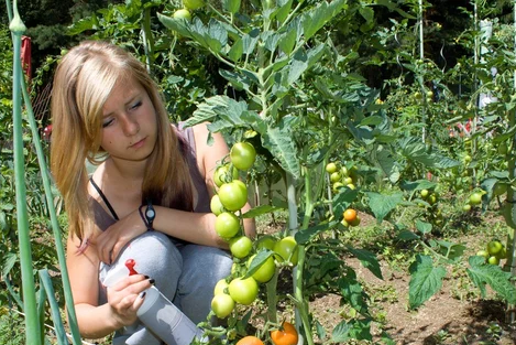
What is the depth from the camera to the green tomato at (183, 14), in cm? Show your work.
Edges: (172, 14), (191, 16)
Real span parallel to the image plane ≈ 4.3 cm
Span in the image = √((191 − 172)² + (16 − 14)²) = 19 px
Focal length ≈ 550 px
Depth = focal length × real span / span in the image = 550 × 4.3 / 19 = 124.5 cm
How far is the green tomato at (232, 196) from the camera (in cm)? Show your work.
Edges: (233, 180), (233, 212)
Real span parallel to the image plane ≈ 5.9 cm
Span in the image = 212 − 180 = 32 px
Depth = focal length × real span / span in the image = 550 × 5.9 / 32 = 101.4 cm
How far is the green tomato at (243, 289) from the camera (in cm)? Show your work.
Edges: (227, 290), (258, 290)
Real span parallel to the image plane ≈ 5.7 cm
Span in the image = 258 − 227 = 31 px
Depth = focal length × real span / span in the image = 550 × 5.7 / 31 = 101.1 cm
